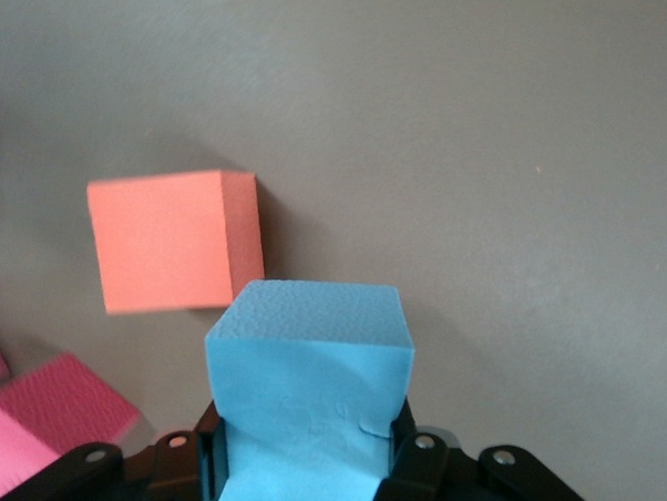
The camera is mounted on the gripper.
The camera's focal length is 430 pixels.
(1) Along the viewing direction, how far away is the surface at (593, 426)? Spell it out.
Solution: Twenty-five centimetres.
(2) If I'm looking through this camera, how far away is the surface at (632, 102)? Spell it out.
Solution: Twenty-three centimetres.
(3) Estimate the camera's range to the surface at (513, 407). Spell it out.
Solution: Twenty-five centimetres.
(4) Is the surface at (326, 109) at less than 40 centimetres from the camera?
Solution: Yes.
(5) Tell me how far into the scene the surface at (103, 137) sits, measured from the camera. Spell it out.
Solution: Twenty-five centimetres.
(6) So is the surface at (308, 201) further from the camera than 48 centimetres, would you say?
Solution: No.
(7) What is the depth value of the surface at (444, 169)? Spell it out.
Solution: Twenty-four centimetres.
